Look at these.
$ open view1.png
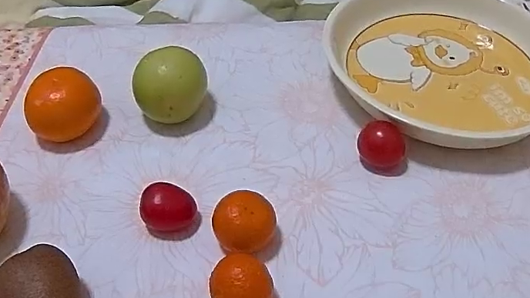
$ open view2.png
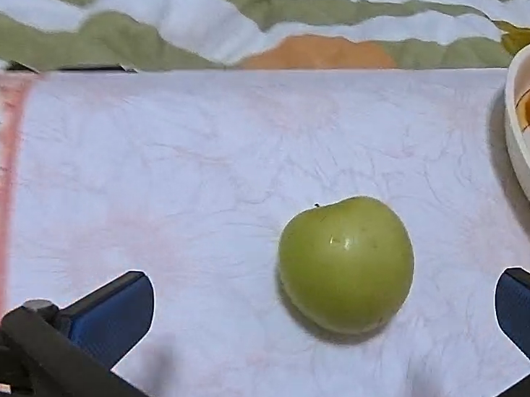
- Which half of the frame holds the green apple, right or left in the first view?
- Left
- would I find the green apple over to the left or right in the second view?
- Right
